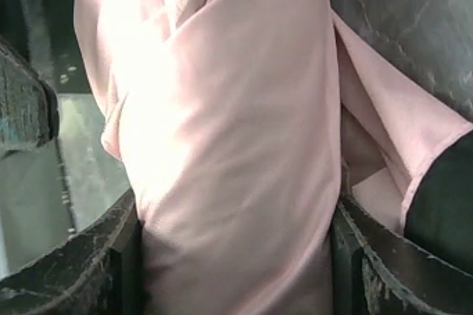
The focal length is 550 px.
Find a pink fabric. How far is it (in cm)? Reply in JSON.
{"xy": [228, 75], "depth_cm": 10.0}
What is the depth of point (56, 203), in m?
0.307
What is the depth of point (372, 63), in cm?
12.5
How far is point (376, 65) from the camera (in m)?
0.125
